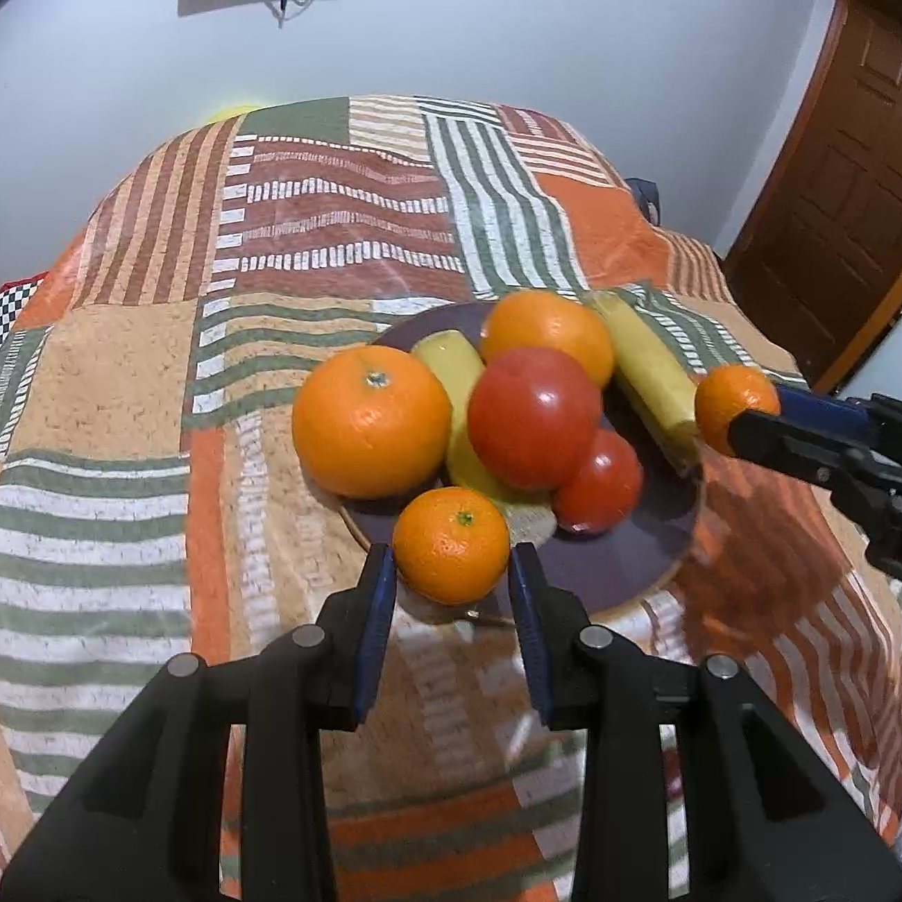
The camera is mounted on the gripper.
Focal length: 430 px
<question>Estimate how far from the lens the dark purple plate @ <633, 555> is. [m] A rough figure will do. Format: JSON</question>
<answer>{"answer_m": 0.18}</answer>
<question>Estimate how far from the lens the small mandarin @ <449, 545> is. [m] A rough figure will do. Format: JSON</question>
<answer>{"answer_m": 0.11}</answer>
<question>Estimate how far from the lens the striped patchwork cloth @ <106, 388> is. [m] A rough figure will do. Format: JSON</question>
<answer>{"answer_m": 0.19}</answer>
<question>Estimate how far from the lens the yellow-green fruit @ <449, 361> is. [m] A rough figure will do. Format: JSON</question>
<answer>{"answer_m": 0.20}</answer>
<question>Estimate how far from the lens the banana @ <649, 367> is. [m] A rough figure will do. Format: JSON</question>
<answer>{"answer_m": 0.20}</answer>
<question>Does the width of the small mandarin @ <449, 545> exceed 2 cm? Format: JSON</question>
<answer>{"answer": true}</answer>
